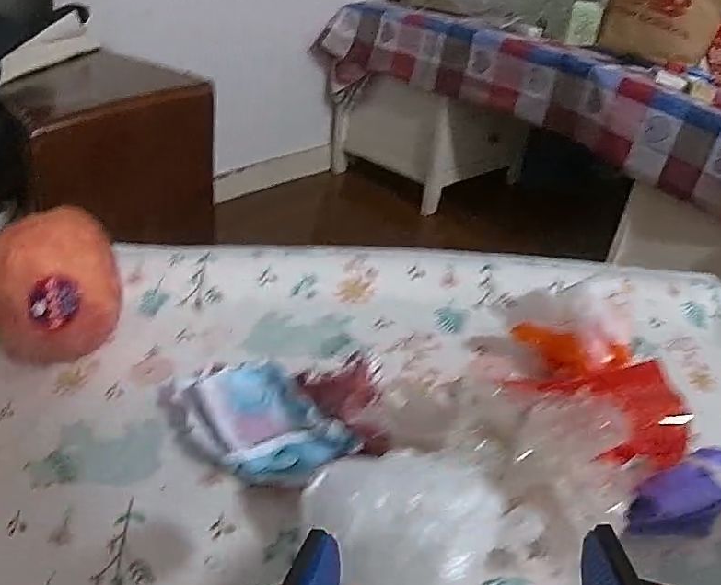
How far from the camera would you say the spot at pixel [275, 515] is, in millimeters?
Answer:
212 mm
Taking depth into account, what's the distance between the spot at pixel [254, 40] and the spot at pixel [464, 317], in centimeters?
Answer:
126.5 cm
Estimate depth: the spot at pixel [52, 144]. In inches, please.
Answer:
16.4 in
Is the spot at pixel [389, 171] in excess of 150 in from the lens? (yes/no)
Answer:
no
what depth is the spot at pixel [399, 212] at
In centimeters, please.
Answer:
154.6 cm
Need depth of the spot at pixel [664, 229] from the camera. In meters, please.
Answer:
1.087 m
